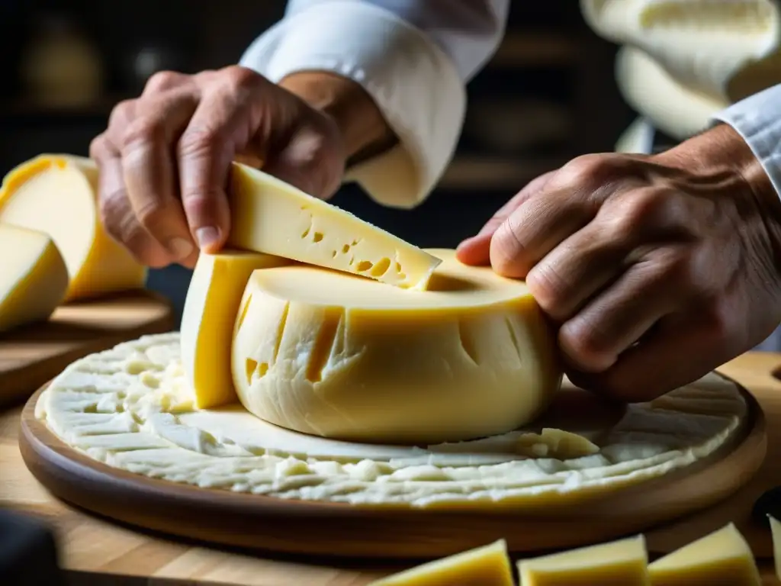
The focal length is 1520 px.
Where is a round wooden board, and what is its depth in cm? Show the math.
Pixel: (380, 523)
Edge pixels: (25, 463), (741, 485)
Apparent size = √((741 - 25)² + (485 - 463)²) = 716 px
Real size ≈ 31.0 cm
Distance = focal length × real size / apparent size = 1520 × 31.0 / 716 = 65.8 cm
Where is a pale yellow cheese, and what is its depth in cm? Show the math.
Pixel: (393, 355)
Edge pixels: (234, 348), (557, 362)
Apparent size = √((557 - 234)² + (362 - 348)²) = 323 px
Real size ≈ 15.4 cm
Distance = focal length × real size / apparent size = 1520 × 15.4 / 323 = 72.5 cm
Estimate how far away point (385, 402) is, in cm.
71.6
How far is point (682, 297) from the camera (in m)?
0.719
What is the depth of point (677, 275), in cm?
71.3
